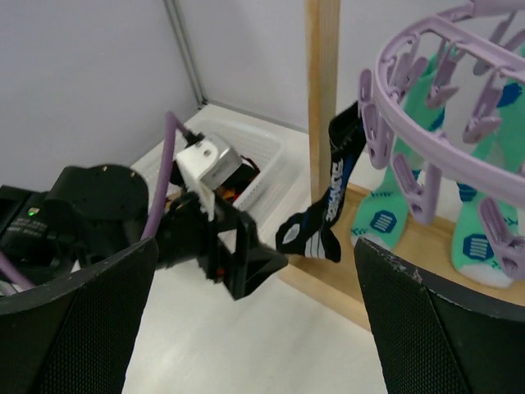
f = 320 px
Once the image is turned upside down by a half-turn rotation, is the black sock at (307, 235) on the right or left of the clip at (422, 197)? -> right
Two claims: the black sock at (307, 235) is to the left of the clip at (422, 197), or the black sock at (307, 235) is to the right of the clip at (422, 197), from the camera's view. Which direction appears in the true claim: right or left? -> left
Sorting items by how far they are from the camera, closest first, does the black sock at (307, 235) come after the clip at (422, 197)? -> yes
